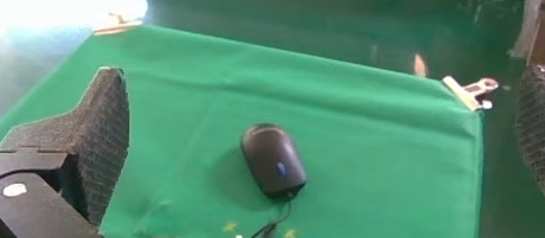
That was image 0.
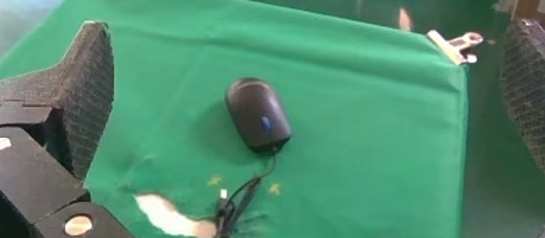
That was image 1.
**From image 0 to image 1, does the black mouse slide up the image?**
yes

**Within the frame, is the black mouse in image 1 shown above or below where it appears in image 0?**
above

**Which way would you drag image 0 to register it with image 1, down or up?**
up

